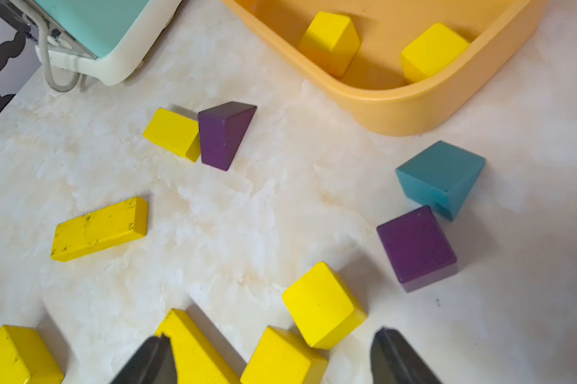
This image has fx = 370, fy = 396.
**Question:** Once the picture is rotated 180 degrees, which would have the smaller top-origin y pixel value, the cube at (24, 373) or the purple block at (422, 257)?
A: the cube B: the purple block
**Answer:** A

**Question:** Which of the image's two halves, right or left, should you print if you want the cube at (24, 373) in the print?
A: left B: right
**Answer:** A

**Question:** Turn the image upside down: which of the cube at (24, 373) or the purple block at (422, 257) would now appear lower?
A: the cube B: the purple block
**Answer:** B

**Question:** To separate the purple block at (422, 257) from the cube at (24, 373) by inserting the gripper between them, on which side of the cube at (24, 373) does it enter in the image, right or left?
A: left B: right
**Answer:** B

**Question:** Dragging the purple block at (422, 257) to the left in the image: toward the centre or away from the centre?
A: toward the centre B: away from the centre
**Answer:** A

